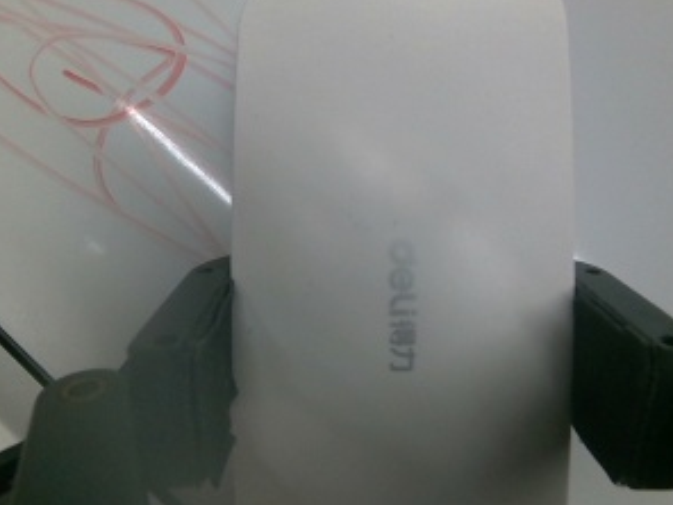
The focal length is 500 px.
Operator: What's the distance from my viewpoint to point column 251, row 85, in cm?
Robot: Around 8.8 centimeters.
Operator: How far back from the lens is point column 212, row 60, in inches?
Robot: That's 4.7 inches.
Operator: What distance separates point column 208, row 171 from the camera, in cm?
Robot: The camera is 11.8 centimeters from point column 208, row 171.
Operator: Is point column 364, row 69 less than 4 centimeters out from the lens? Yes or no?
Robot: No
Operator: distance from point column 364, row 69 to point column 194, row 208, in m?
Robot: Looks like 0.054 meters.
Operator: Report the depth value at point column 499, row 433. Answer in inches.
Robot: Depth: 3.3 inches.
